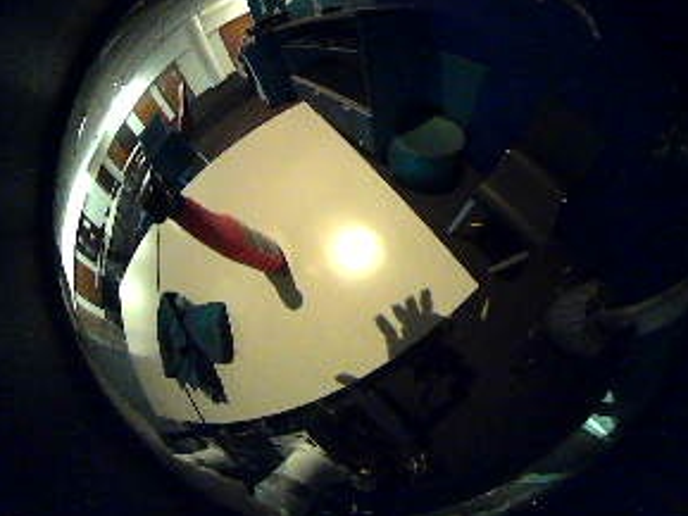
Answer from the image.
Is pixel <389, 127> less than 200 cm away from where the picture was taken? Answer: yes
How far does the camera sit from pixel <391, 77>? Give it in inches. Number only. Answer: 24.8
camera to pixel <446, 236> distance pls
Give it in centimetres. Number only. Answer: 106.1
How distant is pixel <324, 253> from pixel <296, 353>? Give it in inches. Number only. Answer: 7.8
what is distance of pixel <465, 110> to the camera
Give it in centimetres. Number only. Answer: 70.9
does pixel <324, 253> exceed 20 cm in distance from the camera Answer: yes
